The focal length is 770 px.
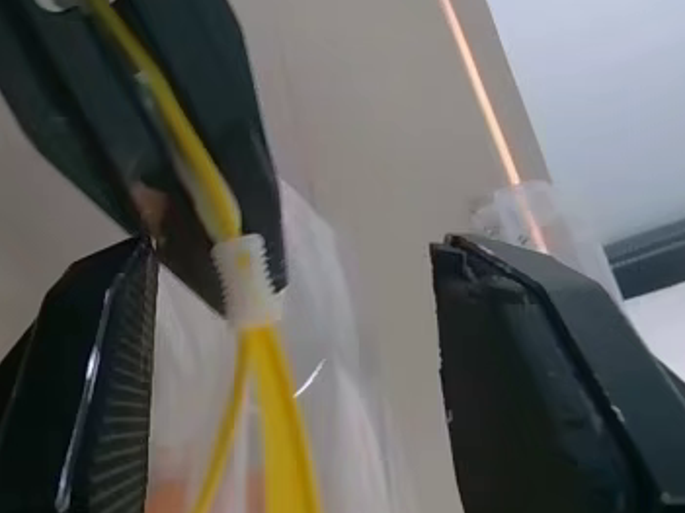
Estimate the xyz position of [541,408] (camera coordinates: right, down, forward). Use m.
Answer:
(0.016, 0.013, 0.069)

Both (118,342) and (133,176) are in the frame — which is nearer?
(118,342)

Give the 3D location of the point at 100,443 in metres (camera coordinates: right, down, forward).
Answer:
(-0.020, 0.016, 0.064)

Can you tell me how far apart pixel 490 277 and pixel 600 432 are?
0.022 metres

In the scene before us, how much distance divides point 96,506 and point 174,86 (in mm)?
60

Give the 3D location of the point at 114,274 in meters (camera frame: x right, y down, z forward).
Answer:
(-0.024, 0.002, 0.080)

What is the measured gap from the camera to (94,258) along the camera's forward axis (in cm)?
8.3

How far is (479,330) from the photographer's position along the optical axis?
0.270 ft

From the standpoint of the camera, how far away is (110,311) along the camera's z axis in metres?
0.075

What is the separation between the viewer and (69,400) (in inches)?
2.56

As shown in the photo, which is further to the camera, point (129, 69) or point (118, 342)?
point (129, 69)

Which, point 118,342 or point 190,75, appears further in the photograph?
point 190,75

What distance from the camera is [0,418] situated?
0.064m

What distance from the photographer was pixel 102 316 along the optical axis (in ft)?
0.240

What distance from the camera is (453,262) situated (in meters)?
0.090

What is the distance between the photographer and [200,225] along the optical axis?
0.348 ft

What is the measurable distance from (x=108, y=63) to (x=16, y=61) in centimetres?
1.3

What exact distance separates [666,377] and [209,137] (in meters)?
0.063

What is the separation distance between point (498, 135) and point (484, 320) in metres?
0.563

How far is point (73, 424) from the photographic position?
0.207 ft
